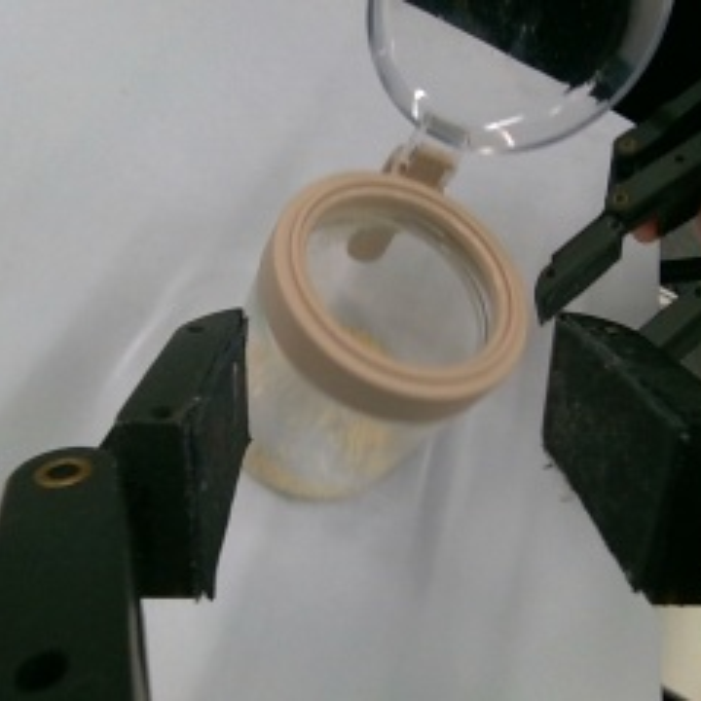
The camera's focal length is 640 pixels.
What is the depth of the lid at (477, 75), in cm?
17.9
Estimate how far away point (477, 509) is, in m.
0.264
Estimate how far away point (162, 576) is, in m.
0.075
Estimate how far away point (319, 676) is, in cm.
21.3
